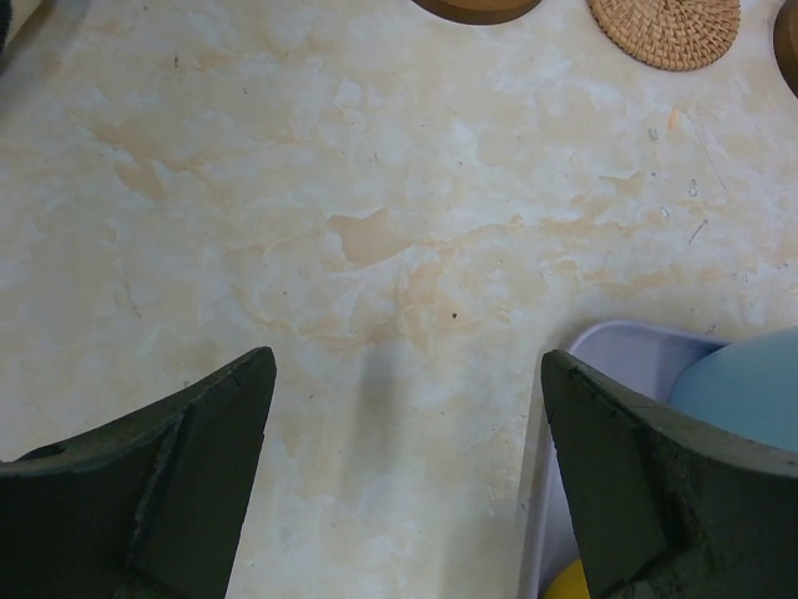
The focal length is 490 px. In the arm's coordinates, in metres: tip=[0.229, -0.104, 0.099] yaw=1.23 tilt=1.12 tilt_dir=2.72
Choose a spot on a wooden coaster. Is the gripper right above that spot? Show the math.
Wooden coaster: at (682, 34)
Going straight down, the gripper lands at: (382, 384)
Error right in the image ≈ 0.176 m
Error up in the image ≈ 0.208 m
Image right, in the arm's axes = (cos(yaw), sin(yaw)) = (cos(1.23), sin(1.23)) = (0.334, 0.942)
Image up, in the arm's axes = (-sin(yaw), cos(yaw)) = (-0.942, 0.334)
Move = error right * image right + error up * image up = 0.176 * (0.334, 0.942) + 0.208 * (-0.942, 0.334) = (-0.137, 0.235) m
Target = tip + move = (0.229, -0.104) + (-0.137, 0.235) = (0.092, 0.131) m
Distance to move = sqrt((-0.137)^2 + 0.235^2) = 0.272 m
Lined up (within 0.02 m)? 0.272 >= 0.02, so no
